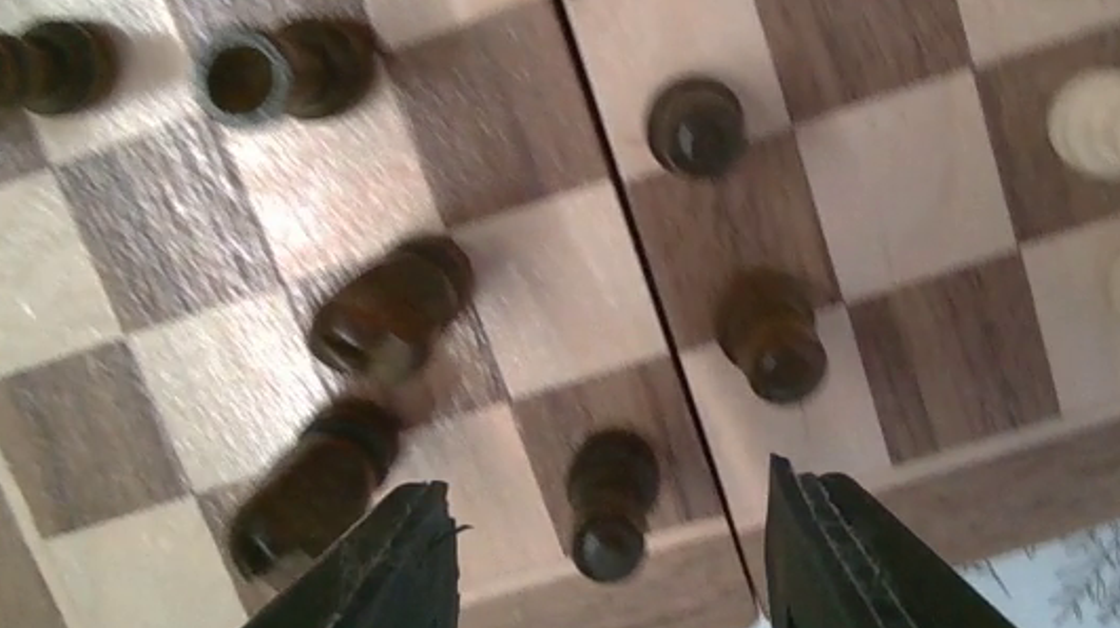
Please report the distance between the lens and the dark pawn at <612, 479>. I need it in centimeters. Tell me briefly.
From where the picture was taken, the dark pawn at <612, 479> is about 14.4 cm away.
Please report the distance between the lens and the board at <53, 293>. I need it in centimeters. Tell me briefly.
From where the picture was taken, the board at <53, 293> is about 15.3 cm away.
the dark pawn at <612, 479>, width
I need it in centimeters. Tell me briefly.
To grasp the dark pawn at <612, 479>, the gripper must open about 1.2 cm.
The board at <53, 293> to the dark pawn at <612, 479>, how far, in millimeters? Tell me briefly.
distance from the board at <53, 293> to the dark pawn at <612, 479> is roughly 100 mm
